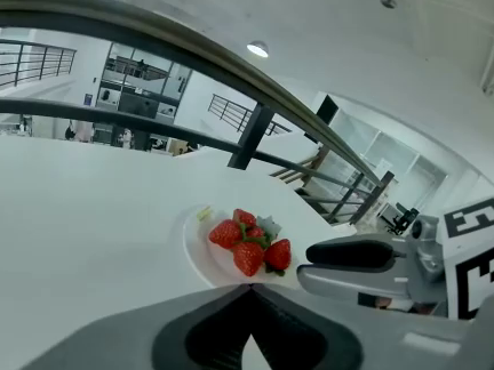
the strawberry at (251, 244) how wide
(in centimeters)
~2.9 cm

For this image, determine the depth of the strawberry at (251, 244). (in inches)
~7.1 in

